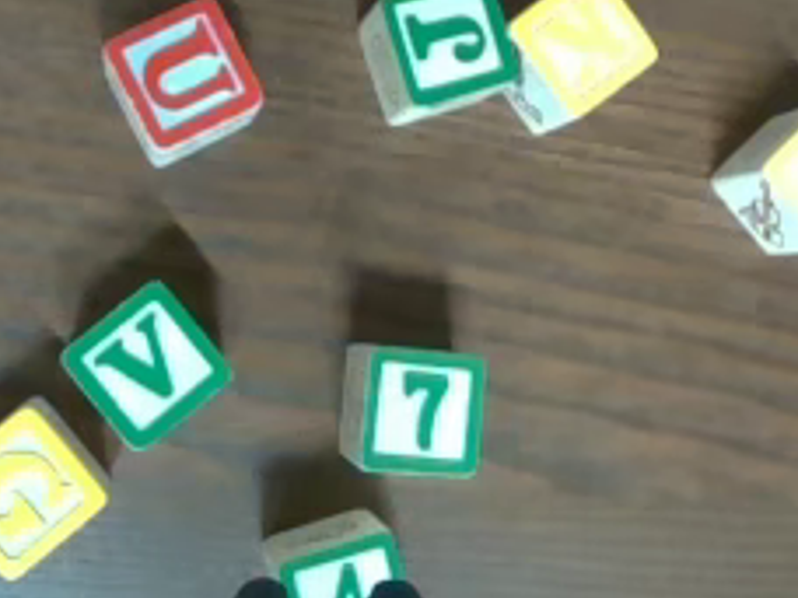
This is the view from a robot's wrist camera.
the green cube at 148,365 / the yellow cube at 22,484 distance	4.0 cm.
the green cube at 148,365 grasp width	3.0 cm.
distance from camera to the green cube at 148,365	27.1 cm.
